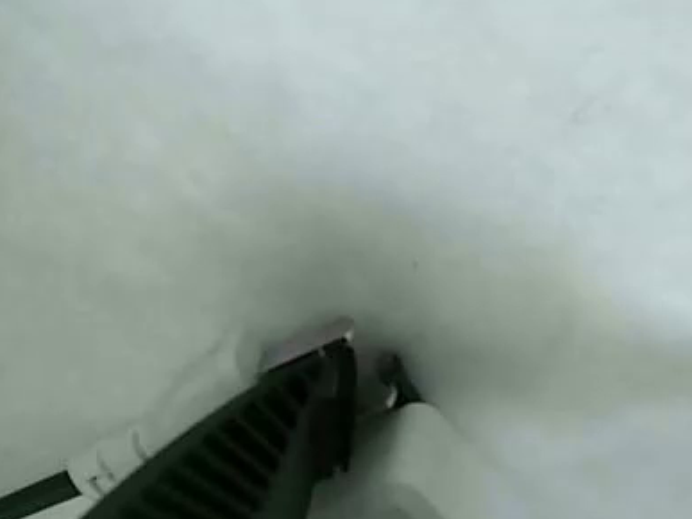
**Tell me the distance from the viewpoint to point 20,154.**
approx. 13.1 cm

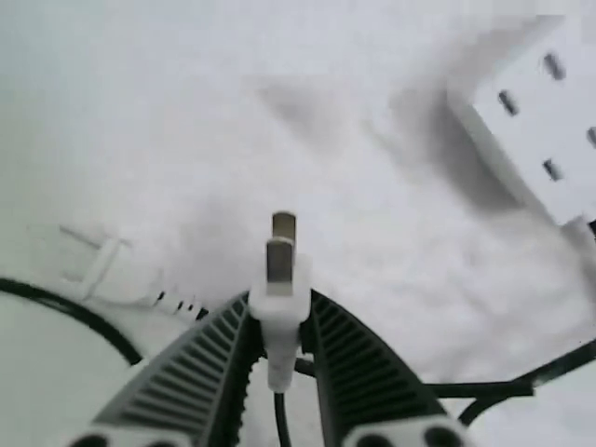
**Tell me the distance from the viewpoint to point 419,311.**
approx. 16.1 cm

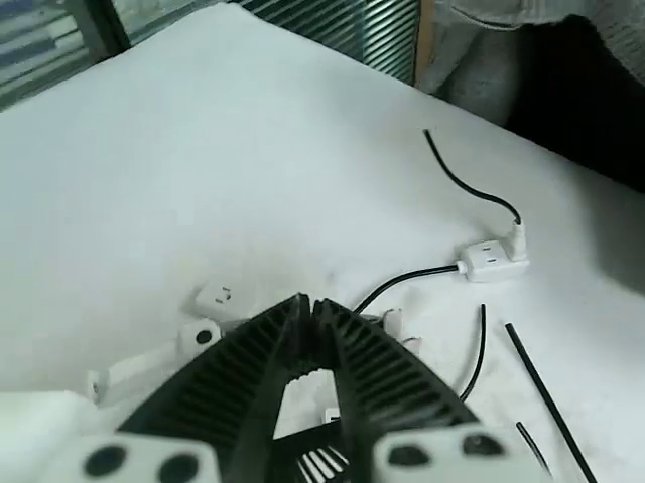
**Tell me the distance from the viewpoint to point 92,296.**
approx. 40.6 cm

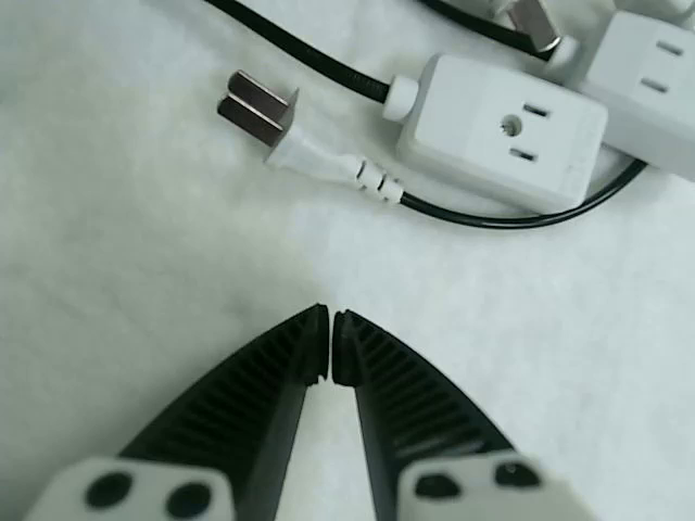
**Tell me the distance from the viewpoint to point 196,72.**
approx. 15.2 cm

